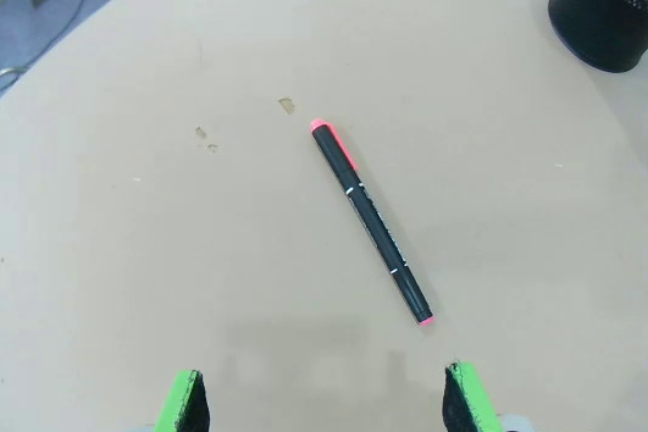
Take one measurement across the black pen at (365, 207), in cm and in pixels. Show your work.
Actual size ≈ 13.6 cm
Edges: (317, 120), (429, 321)
Size in the image = √((429 - 317)² + (321 - 120)²) = 230 px
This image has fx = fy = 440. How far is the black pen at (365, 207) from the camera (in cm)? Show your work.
Depth = focal length × actual size / size in the image = 440 × 13.6 / 230 = 26.0 cm
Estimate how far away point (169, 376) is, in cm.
25.9
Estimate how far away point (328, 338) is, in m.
0.25
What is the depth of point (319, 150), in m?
0.26
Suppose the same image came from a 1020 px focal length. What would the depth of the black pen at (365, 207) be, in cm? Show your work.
Depth = focal length × actual size / size in the image = 1020 × 13.6 / 230 = 60.3 cm
